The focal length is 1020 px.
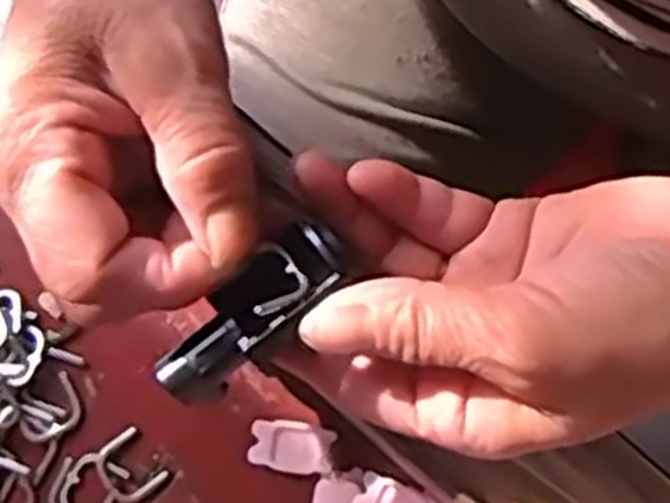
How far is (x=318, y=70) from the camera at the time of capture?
0.393 m

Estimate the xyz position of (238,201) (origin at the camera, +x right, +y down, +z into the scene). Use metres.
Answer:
(-0.022, -0.012, 0.237)

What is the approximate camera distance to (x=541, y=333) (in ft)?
0.718

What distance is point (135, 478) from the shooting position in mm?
308

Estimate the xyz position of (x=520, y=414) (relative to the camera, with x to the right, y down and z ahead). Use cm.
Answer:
(4.4, 3.8, 23.7)

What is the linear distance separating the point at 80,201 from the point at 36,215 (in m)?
0.010

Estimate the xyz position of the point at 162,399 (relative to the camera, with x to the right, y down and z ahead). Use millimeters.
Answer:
(-51, 44, 311)

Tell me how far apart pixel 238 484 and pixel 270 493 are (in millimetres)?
10

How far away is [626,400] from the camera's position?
22.5 cm

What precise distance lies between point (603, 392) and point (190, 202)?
102 mm

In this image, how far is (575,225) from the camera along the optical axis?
0.255m

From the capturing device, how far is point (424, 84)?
0.400 meters

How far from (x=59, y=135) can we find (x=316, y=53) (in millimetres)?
179

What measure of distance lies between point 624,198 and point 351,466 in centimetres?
11.1

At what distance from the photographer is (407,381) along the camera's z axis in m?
0.251

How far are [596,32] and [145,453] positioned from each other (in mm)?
186

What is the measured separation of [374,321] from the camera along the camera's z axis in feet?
0.764

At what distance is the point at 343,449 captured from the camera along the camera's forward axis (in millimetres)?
298
